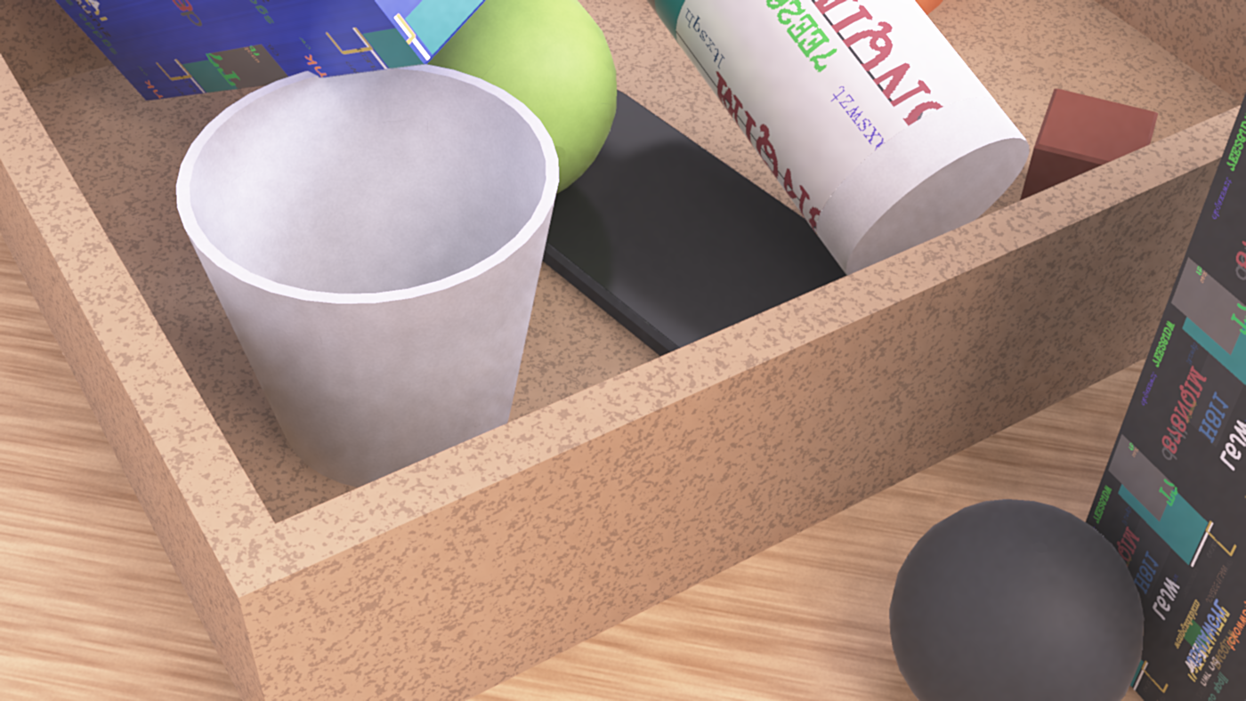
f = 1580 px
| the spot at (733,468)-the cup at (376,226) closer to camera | the spot at (733,468) |
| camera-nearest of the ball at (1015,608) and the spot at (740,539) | the ball at (1015,608) |
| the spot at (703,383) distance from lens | 35.0 cm |
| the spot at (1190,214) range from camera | 42.2 cm |
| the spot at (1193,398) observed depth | 32.8 cm |
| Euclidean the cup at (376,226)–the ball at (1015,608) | 20.5 cm |
